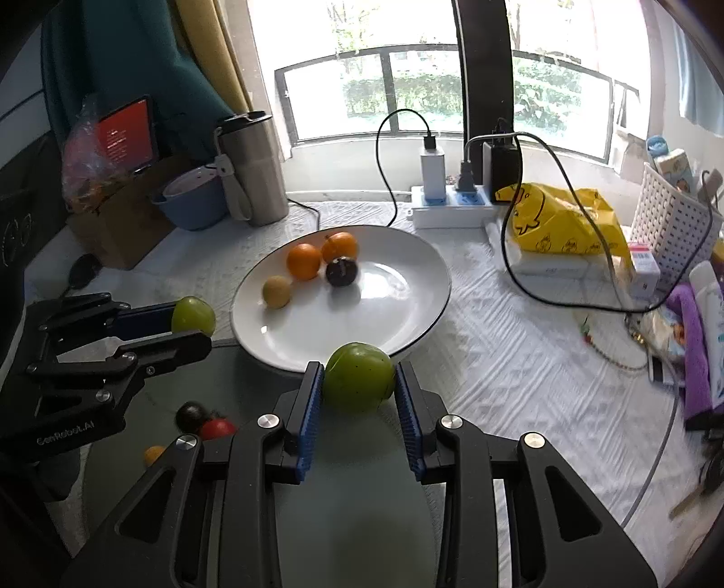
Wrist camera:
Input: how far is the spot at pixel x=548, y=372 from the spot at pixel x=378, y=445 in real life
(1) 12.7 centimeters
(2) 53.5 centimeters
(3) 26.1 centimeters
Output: (1) 12.7 centimeters
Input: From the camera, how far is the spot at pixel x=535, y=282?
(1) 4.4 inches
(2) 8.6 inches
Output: (2) 8.6 inches
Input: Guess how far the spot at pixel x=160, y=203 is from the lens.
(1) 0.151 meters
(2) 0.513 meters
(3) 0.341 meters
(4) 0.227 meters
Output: (3) 0.341 meters
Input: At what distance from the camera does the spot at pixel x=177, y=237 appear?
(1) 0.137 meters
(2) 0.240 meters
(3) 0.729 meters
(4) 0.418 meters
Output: (4) 0.418 meters
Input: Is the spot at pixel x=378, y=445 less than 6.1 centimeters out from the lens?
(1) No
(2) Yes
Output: (1) No
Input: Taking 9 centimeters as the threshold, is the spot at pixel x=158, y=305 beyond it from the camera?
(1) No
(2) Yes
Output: (2) Yes
